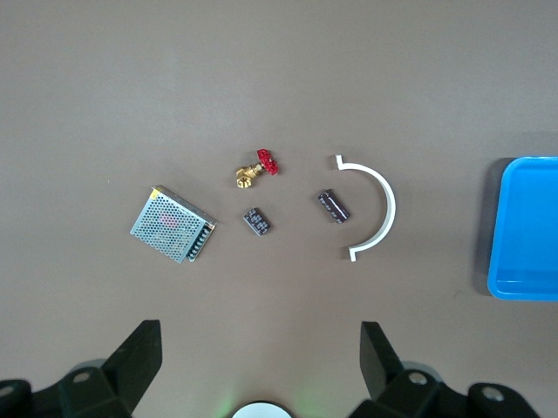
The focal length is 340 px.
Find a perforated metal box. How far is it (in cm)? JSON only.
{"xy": [177, 228], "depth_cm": 61.9}
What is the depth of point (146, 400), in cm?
73.3
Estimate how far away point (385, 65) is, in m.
0.581
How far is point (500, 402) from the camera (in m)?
0.092
